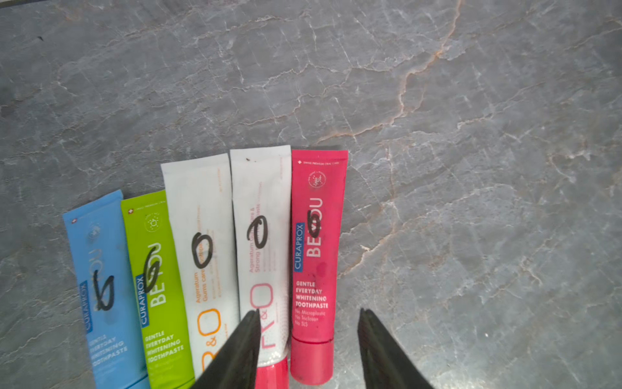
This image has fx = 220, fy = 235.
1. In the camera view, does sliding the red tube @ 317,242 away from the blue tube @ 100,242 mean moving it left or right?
Right
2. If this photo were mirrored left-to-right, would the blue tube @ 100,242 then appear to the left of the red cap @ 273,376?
No
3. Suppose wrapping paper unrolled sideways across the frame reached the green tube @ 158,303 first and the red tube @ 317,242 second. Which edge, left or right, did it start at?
Left
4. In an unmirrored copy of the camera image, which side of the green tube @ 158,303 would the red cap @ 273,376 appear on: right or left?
Right
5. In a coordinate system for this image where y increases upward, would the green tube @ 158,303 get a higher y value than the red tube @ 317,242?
No
